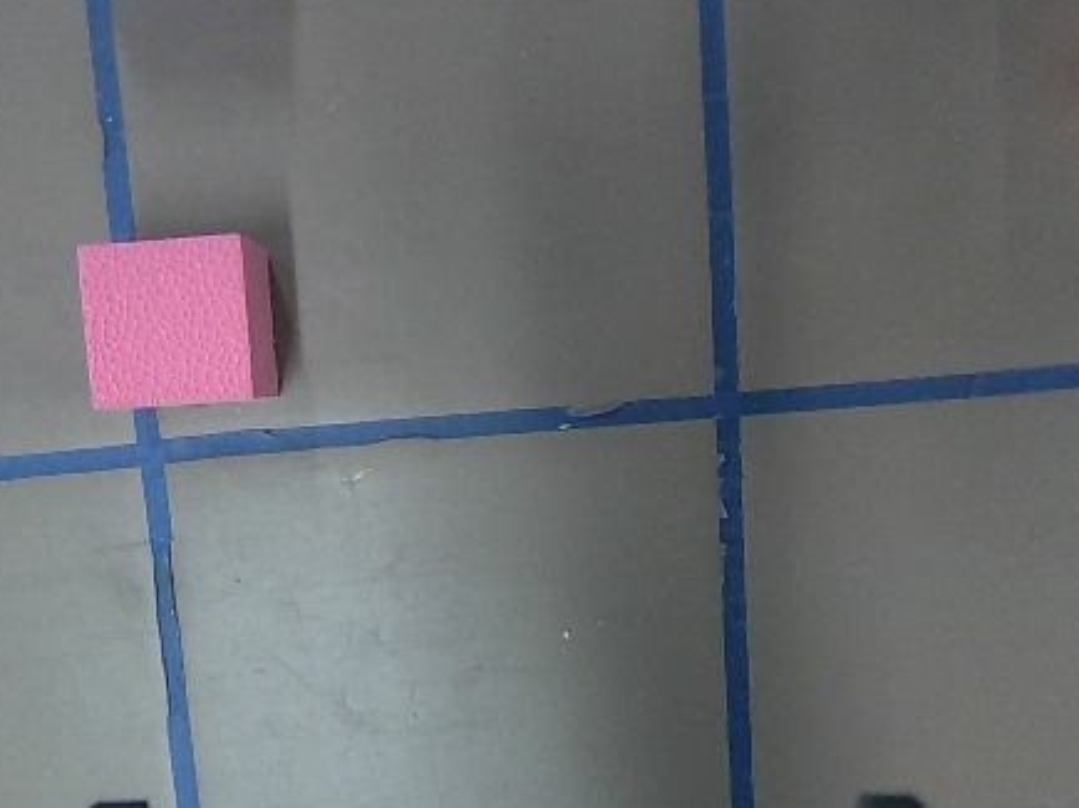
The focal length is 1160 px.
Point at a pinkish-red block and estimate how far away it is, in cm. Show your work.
Location: (177, 308)
Opposite edges: (86, 328), (271, 315)
Apparent size = sqrt((271 - 86)**2 + (328 - 315)**2) = 185 px
Real size ~ 7.1 cm
Depth = focal length * real size / apparent size = 1160 * 7.1 / 185 = 44.5 cm
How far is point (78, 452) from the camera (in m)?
0.490
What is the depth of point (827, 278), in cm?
46.7
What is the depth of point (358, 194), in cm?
47.0
